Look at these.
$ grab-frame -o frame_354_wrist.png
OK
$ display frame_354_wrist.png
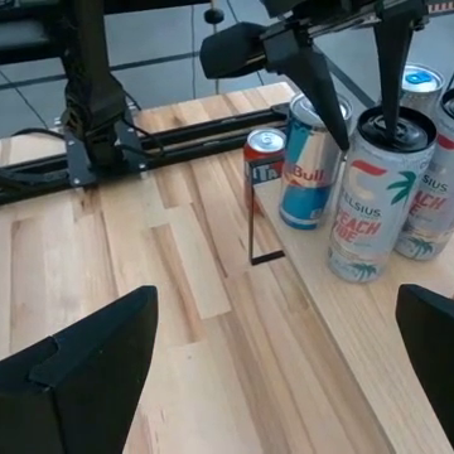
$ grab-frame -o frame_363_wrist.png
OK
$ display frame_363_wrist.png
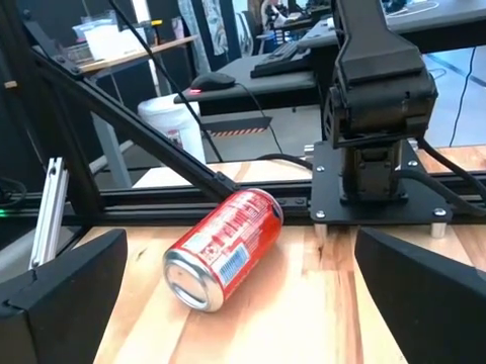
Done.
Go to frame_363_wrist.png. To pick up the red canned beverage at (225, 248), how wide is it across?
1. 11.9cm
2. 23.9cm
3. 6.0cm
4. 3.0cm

3.

